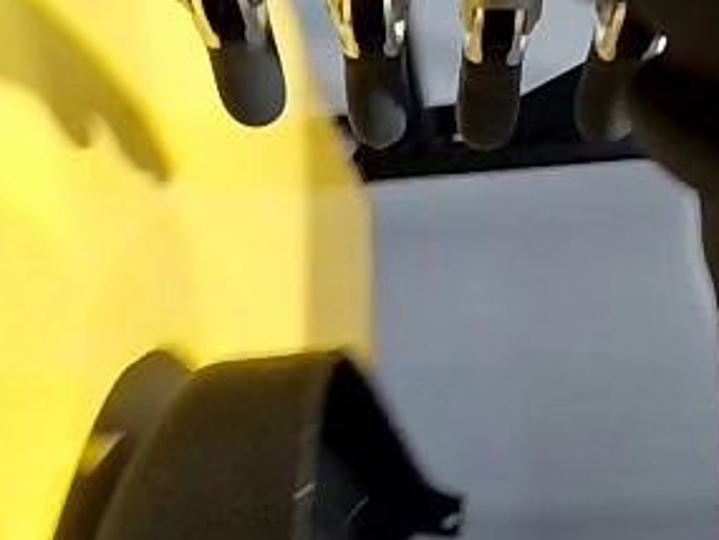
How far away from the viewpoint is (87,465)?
187mm

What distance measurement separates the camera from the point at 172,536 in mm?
155

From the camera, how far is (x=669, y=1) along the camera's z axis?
58 mm

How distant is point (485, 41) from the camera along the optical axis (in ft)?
0.506

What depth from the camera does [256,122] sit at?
0.150 metres

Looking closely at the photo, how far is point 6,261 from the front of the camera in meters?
0.177

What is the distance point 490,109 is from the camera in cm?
16.7

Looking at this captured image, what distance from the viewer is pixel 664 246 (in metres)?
0.768
